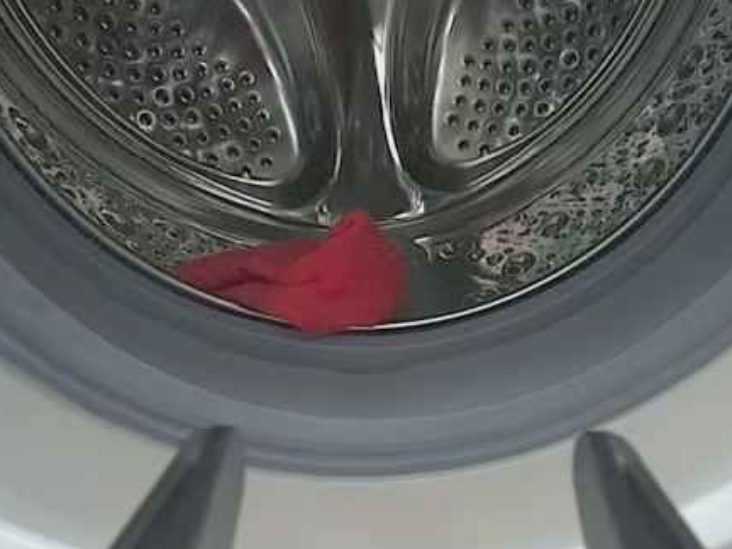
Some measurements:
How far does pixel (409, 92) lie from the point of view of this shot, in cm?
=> 54.3 cm
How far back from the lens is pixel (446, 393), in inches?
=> 11.7 in
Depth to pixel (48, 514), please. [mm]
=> 309 mm
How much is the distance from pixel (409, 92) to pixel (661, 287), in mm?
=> 293 mm
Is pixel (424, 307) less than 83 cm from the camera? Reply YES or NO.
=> YES
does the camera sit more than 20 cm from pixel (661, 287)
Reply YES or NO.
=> YES
